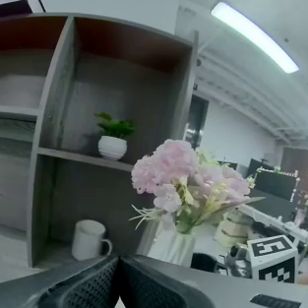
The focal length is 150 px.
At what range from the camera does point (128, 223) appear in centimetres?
39.7

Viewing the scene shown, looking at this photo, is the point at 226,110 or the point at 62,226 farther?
the point at 226,110

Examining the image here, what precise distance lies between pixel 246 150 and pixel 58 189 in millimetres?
4240

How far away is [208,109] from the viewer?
3.451m

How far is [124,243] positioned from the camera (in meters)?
0.392

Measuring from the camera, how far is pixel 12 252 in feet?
0.680

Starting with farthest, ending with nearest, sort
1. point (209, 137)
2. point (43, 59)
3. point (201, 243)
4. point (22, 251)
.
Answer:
point (209, 137) → point (201, 243) → point (43, 59) → point (22, 251)

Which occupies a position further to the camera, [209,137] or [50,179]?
[209,137]

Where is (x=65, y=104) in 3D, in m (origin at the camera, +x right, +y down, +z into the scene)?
(-0.206, -0.128, 0.317)

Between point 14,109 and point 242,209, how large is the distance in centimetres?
264.2

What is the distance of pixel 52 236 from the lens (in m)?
0.328

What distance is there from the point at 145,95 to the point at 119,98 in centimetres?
7.2

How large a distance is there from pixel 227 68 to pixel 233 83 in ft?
1.230

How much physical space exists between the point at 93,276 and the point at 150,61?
446 millimetres

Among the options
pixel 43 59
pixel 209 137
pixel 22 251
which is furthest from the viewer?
pixel 209 137

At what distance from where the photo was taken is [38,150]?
0.213 meters

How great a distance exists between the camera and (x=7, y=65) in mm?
276

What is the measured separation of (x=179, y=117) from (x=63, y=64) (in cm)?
25.7

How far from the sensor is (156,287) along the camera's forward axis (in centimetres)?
5.7

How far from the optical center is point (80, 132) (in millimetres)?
356

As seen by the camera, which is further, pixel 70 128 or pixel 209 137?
pixel 209 137

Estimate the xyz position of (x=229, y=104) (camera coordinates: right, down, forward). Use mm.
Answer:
(1719, -1124, 3367)

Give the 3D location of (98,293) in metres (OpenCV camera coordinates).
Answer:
(-0.026, 0.076, 0.055)
